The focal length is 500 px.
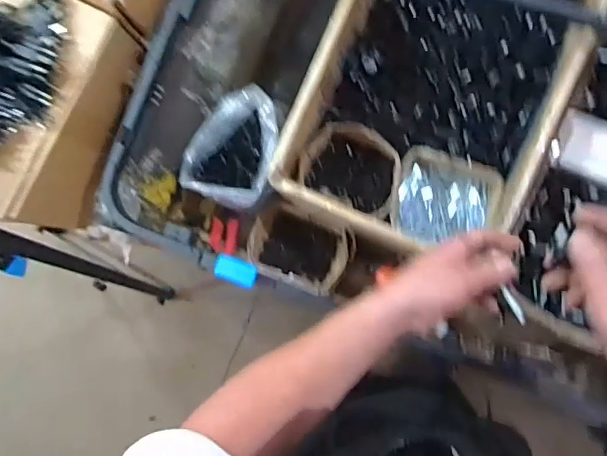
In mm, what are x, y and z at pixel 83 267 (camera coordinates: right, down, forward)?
(-428, 77, 960)

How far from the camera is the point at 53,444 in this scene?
1.77 metres

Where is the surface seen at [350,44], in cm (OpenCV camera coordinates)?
(8.1, -32.0, 86.6)

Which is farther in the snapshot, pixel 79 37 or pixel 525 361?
pixel 525 361

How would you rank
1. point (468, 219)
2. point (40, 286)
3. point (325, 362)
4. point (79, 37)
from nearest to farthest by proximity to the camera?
point (325, 362) → point (79, 37) → point (468, 219) → point (40, 286)

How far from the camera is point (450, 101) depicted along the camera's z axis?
2.789 ft

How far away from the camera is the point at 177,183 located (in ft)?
2.62

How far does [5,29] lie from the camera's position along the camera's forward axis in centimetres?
75.0

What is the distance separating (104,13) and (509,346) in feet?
2.85

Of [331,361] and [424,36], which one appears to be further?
[424,36]

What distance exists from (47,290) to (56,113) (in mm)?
1165

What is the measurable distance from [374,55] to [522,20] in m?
0.25

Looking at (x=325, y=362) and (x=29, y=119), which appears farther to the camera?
(x=29, y=119)

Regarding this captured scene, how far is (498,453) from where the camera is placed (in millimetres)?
631

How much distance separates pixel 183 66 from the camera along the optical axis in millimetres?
747

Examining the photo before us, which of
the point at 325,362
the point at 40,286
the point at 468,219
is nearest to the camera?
the point at 325,362

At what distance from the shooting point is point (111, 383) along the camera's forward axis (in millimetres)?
1771

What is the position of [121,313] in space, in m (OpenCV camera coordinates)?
(-0.635, 0.297, 1.729)

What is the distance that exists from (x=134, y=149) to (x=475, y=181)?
54.5 centimetres

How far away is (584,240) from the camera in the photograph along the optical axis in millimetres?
506

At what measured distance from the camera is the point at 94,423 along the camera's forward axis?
5.845ft

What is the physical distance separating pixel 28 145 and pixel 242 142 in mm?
323

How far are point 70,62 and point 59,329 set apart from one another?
1.27 meters
